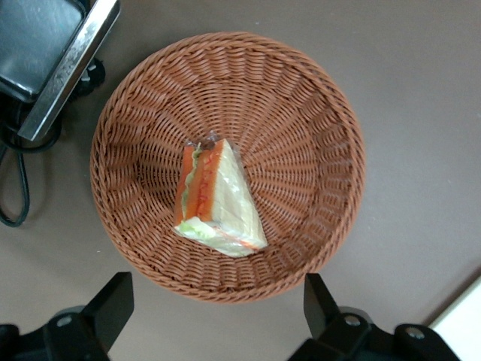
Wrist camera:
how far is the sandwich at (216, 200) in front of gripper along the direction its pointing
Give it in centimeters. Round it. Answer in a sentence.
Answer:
Counting only the direction the gripper points, the sandwich at (216, 200) is ahead of the jaw tips by 9 cm.
